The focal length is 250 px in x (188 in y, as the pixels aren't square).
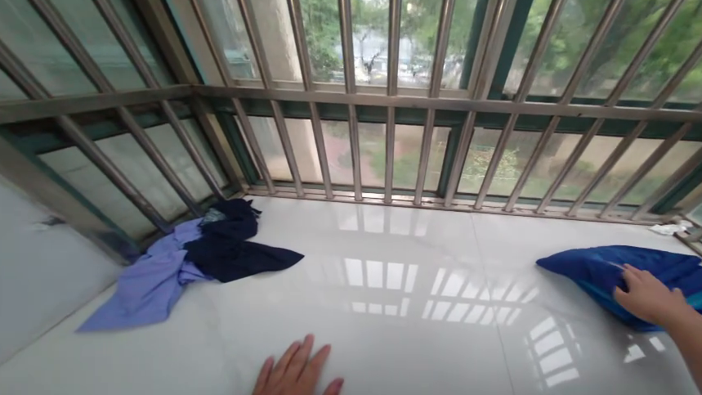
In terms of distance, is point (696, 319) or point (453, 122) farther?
point (453, 122)

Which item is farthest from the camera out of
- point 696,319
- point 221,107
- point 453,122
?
point 221,107

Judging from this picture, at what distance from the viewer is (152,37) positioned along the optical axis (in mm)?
653

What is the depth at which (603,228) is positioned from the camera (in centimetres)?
69.5

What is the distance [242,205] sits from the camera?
2.861ft

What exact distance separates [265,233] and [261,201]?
10.61 inches

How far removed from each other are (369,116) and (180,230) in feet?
2.08

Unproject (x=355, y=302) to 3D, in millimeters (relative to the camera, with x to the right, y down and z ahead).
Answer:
(37, 863, 1596)

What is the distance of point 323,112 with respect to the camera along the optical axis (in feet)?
2.36

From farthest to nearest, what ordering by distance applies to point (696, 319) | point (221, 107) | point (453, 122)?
point (221, 107), point (453, 122), point (696, 319)

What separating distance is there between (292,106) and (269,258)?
1.816 feet

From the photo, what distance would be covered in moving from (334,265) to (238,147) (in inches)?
31.78

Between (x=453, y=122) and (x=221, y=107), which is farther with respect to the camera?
(x=221, y=107)

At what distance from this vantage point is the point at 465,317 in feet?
4.35

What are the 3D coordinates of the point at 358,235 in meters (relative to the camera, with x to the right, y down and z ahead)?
(0.037, 0.209, 1.063)

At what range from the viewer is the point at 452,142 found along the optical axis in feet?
2.33

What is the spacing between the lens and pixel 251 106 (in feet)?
2.52

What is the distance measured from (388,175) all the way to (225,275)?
530mm

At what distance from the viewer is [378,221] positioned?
37.99 inches

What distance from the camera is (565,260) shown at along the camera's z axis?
50.9 cm

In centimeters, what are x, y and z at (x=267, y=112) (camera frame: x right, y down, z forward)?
(-22.5, -31.7, 77.3)

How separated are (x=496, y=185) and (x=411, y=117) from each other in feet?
13.72
